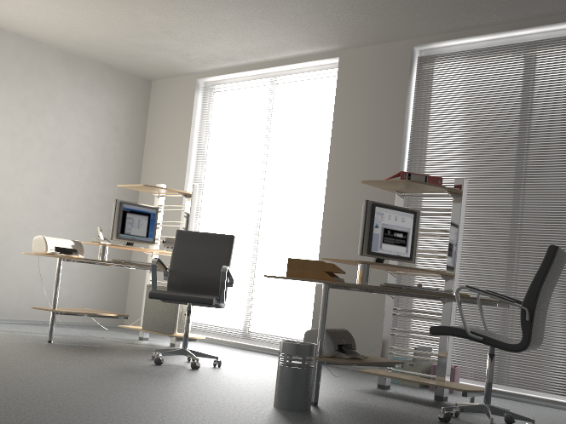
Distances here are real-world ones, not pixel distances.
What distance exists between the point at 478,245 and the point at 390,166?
110 cm

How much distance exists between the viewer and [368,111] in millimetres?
7056

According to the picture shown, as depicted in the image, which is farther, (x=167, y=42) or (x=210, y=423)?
(x=167, y=42)

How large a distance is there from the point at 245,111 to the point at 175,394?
15.3 ft

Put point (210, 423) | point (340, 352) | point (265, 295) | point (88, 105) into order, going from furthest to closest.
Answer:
point (88, 105) → point (265, 295) → point (340, 352) → point (210, 423)

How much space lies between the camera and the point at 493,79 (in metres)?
6.37

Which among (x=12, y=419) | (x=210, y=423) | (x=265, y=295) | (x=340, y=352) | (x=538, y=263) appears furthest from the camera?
(x=265, y=295)

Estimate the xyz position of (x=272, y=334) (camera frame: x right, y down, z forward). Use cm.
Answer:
(-11, 125, 765)

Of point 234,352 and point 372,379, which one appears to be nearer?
point 372,379

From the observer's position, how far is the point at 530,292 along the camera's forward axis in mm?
4112

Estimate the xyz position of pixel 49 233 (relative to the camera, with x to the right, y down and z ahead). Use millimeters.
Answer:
(-2536, 235, 8126)

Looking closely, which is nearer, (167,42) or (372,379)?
(372,379)

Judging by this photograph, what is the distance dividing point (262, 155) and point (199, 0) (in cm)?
201

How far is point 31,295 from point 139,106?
2.61m

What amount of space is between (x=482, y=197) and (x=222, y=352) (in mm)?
2748

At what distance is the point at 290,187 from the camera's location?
778 centimetres

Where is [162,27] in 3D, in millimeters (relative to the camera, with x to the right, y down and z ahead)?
(-1143, -1743, 7201)

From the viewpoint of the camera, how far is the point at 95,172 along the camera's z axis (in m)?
8.57

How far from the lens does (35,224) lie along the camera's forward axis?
7.99 m

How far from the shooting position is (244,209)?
26.7 ft

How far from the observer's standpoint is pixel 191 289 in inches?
235

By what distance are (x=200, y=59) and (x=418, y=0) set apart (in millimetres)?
2851

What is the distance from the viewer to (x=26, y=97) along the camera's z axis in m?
7.91
